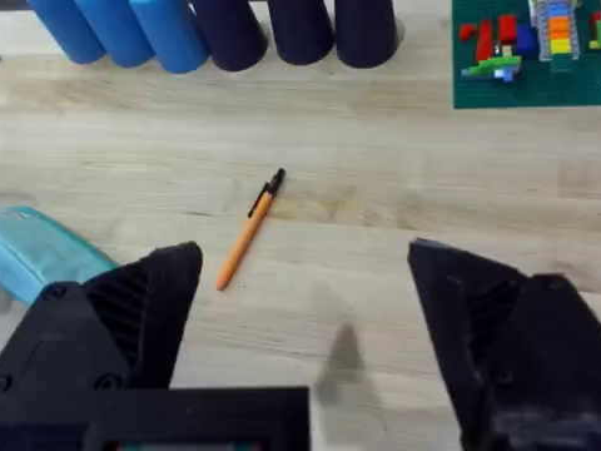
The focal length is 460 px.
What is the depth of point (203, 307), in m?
0.461
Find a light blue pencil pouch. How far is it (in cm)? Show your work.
Location: (34, 252)
Edges: (0, 282), (44, 216)
Size in pixels = √((44 - 0)² + (282 - 216)²) = 79 px
Real size ≈ 7.9 cm
Distance = focal length × real size / size in pixels = 460 × 7.9 / 79 = 46.0 cm
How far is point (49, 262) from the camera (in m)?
0.433
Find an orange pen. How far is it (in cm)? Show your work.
Location: (267, 194)
Edges: (219, 290), (279, 169)
Size in pixels = √((279 - 219)² + (290 - 169)²) = 135 px
Real size ≈ 14.4 cm
Distance = focal length × real size / size in pixels = 460 × 14.4 / 135 = 49.1 cm
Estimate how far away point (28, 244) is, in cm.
44.2
